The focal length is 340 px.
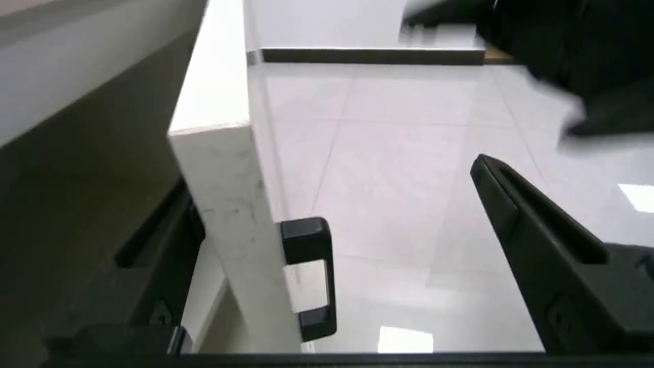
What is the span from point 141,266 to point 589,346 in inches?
4.03

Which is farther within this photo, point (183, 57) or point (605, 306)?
point (183, 57)

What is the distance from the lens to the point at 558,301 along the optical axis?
8.0 cm

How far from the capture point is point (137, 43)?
0.296 m

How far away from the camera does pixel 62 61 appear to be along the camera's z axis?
8.74 inches

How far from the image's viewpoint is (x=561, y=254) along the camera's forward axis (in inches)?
3.15

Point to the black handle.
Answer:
[312, 277]

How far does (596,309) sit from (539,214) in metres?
0.032

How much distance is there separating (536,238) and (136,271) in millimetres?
102

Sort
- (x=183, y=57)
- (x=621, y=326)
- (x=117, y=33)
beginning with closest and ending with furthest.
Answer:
(x=621, y=326) < (x=117, y=33) < (x=183, y=57)

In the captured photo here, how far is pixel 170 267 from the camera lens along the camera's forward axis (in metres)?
0.086

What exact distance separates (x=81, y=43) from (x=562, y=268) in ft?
0.988

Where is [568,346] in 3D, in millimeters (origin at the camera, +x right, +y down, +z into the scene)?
(57, 37, 77)

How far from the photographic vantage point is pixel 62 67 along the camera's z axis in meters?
0.223

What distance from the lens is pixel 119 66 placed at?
27.7 cm

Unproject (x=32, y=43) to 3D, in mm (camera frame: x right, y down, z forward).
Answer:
(-173, -86, 198)

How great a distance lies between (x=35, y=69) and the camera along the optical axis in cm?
20.4

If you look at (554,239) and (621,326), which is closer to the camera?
(621,326)
